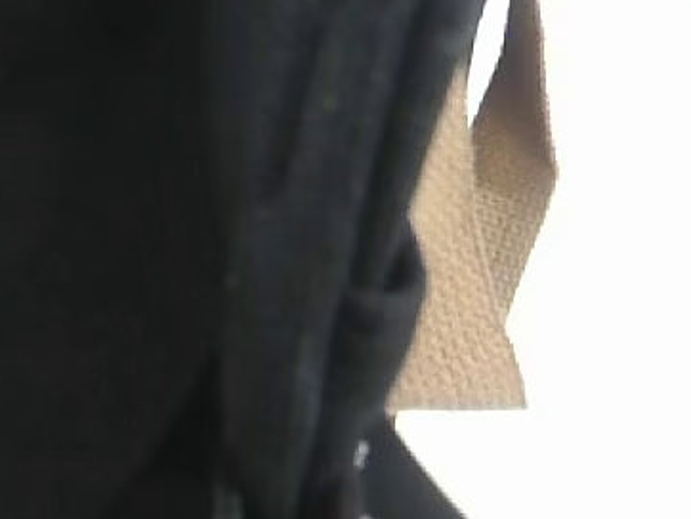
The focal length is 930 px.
Along the viewing direction, how far away is the surface at (560, 382)? Tell me briefly.
Depth: 22.6 centimeters.
the surface at (669, 317) or the surface at (552, 407) nearer to camera
Tell me briefly.
The surface at (552, 407), it seems.
depth of the surface at (613, 231)
Tell me briefly.
It's 27.4 centimeters away.
Depth to the surface at (648, 516), please. Tell me briefly.
About 21.3 centimeters.
Tell me which of the surface at (636, 361) and the surface at (550, 479) sits nearer to the lens. Tell me briefly.
The surface at (550, 479) is the nearer one.
Work out how far the surface at (648, 516) is from the surface at (669, 317). Tell me briefly.
I'd say 6.6 centimeters.
What is the direct line distance between the surface at (560, 382) and the surface at (550, 479)? Tell me briefly.
Looks like 2.7 centimeters.
